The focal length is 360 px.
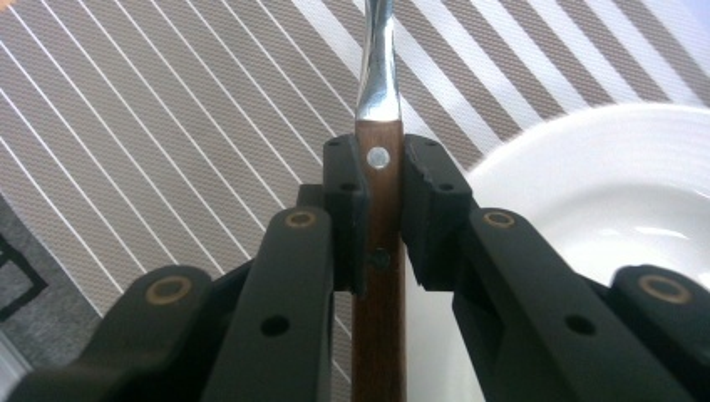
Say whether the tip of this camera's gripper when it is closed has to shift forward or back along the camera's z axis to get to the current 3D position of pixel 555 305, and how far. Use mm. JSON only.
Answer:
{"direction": "back", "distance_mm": 50}

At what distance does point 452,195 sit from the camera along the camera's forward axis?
82 millimetres

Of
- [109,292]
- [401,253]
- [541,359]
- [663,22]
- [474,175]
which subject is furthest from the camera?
[663,22]

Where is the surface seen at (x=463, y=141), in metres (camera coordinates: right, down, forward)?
(0.049, -0.027, 0.166)

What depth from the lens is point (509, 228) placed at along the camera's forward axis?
7.8cm

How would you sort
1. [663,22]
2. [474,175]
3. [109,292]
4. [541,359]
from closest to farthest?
[541,359] → [474,175] → [109,292] → [663,22]

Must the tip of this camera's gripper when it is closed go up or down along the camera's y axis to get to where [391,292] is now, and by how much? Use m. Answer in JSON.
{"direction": "down", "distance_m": 0.030}

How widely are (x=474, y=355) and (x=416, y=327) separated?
49 millimetres

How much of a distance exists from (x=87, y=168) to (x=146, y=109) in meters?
0.035

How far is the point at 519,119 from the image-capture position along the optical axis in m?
0.169

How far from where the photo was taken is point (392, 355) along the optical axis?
99 mm

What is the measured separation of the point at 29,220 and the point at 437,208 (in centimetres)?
17.0

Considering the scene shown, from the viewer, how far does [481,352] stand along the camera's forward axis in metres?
0.075

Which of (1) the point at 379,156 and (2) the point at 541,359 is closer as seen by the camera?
(2) the point at 541,359

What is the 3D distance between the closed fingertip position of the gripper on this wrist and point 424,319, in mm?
54

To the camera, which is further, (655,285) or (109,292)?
(109,292)

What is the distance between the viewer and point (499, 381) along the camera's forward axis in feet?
0.211

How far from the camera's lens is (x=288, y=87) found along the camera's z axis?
163 mm

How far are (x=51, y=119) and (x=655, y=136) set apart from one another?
246mm

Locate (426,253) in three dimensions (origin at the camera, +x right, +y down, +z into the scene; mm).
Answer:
(17, 12, 87)

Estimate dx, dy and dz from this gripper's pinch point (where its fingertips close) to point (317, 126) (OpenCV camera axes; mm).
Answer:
(-22, -29, 55)

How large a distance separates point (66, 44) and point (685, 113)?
0.255m

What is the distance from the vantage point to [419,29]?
6.69 inches

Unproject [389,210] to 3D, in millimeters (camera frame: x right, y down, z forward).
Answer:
(10, 2, 102)

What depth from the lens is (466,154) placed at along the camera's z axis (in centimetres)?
16.6
